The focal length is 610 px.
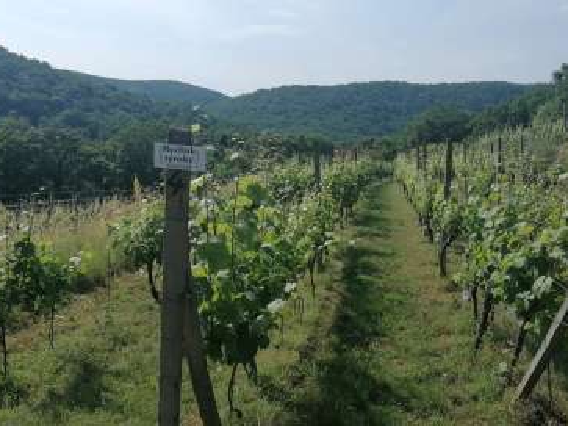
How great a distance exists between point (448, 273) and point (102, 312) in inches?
206

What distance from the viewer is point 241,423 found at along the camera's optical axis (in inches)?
175

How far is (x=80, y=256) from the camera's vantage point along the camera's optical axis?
6660 mm

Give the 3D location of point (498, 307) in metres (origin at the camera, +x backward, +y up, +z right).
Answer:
(-7.64, -1.22, 2.76)

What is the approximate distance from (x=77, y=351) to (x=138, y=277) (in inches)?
151

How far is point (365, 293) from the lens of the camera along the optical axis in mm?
8427

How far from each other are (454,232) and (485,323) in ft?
11.9

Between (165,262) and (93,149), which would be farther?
(93,149)

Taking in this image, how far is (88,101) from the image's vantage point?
7962 centimetres

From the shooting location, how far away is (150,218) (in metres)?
7.53

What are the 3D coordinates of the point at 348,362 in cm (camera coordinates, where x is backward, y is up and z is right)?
(-564, -139, 60)

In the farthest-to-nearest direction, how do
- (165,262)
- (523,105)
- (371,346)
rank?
(523,105) > (371,346) > (165,262)

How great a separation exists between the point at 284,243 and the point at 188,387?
1.42 meters

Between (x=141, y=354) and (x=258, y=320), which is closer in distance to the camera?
(x=258, y=320)

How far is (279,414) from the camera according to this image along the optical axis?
15.1ft

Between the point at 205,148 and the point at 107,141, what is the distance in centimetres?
6134

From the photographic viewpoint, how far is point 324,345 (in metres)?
6.19

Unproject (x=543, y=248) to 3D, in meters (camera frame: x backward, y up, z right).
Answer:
(-4.55, -0.27, 2.01)

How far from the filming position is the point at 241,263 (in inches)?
175

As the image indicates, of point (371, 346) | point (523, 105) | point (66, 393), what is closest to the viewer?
point (66, 393)

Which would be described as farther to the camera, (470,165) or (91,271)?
(470,165)

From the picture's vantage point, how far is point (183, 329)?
3541mm

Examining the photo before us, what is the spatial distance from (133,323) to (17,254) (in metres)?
1.85
